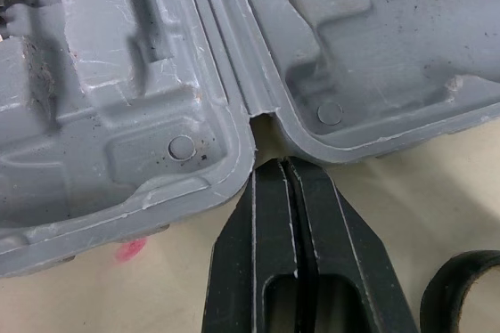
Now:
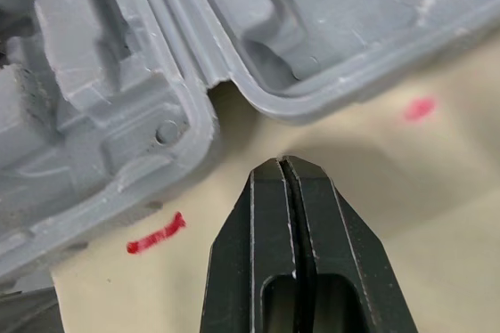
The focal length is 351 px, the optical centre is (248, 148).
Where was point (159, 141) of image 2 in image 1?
moved
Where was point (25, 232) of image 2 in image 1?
moved
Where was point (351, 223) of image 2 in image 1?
on the gripper
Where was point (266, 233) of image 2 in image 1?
on the gripper
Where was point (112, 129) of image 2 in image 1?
moved
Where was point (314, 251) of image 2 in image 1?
on the gripper
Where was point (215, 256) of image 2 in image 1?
on the gripper
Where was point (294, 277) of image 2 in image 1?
on the gripper
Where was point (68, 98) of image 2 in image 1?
moved
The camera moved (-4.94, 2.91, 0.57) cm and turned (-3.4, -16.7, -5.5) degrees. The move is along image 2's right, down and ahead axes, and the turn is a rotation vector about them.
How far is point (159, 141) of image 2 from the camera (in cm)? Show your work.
Same point in image 1: it moved, so can't triangulate
Depth by eye ≈ 10.4 cm
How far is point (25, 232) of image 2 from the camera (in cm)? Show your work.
Same point in image 1: it moved, so can't triangulate
Depth by eye ≈ 8.9 cm
